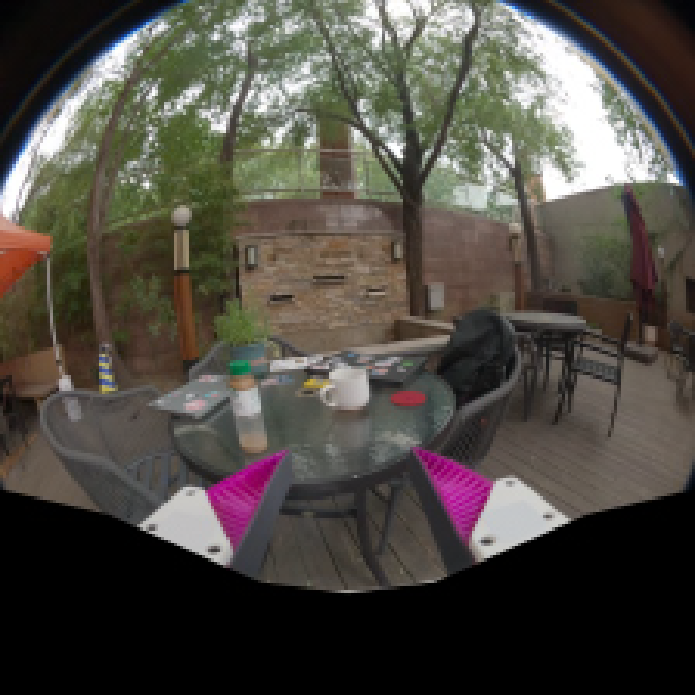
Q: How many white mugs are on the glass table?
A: There is one white mug on the table.
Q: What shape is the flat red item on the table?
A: The flat red item is round.
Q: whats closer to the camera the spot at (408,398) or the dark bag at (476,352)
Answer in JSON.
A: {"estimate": "spot at (408,398)"}
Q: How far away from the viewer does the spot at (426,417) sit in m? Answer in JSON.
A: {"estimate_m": 0.551}
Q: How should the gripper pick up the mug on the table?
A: Keep it upright and grip it gently
